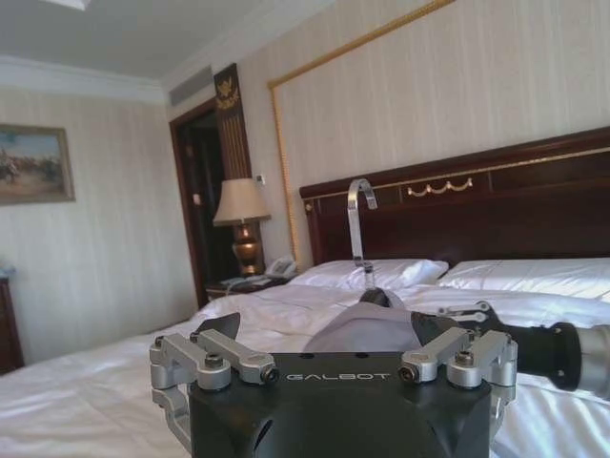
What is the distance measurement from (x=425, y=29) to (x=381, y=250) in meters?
1.246

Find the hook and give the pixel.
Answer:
(355,229)

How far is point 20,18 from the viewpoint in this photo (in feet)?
8.029

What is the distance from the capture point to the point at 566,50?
160.2 cm

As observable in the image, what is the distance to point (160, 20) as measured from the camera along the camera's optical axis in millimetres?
2700

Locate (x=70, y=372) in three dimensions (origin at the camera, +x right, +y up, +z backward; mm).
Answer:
(-798, -466, -1252)

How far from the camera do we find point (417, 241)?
213.7cm

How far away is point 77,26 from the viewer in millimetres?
2616

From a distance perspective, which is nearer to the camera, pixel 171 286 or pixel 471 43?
pixel 471 43

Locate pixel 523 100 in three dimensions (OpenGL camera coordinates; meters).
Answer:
(1.009, 0.621, -1.734)

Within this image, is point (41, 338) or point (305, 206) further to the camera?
point (41, 338)

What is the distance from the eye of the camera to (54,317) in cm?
305.6

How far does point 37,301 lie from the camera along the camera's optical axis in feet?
9.769

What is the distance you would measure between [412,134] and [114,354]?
1811 millimetres

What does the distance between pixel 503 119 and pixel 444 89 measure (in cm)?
34.9

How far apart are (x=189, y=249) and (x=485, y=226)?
2995 millimetres

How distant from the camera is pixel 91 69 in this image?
331.4cm

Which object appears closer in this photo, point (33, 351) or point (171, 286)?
point (33, 351)
